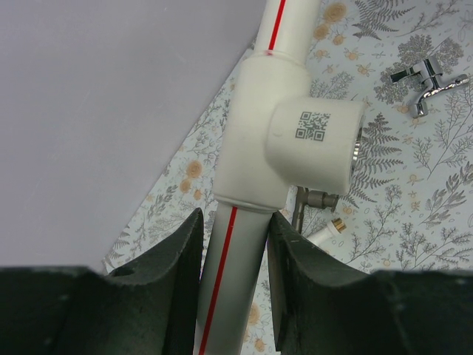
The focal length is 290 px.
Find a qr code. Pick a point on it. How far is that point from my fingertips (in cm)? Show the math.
Where the fingertips would meet: at (236, 216), depth: about 14.9 cm
Qr code: at (312, 122), depth: about 10.9 cm
Ahead = object depth - fingertip depth = 10.9 - 14.9 = -4.0 cm
Right of the fingertips: about 2.9 cm
Down from the fingertips: about -4.1 cm
Distance = sqrt(ahead^2 + right^2 + down^2) = sqrt((-4.0)^2 + 2.9^2 + (-4.1)^2) = 6.4 cm
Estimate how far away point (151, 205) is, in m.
0.663
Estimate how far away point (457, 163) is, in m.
0.411
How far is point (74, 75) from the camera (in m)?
0.415
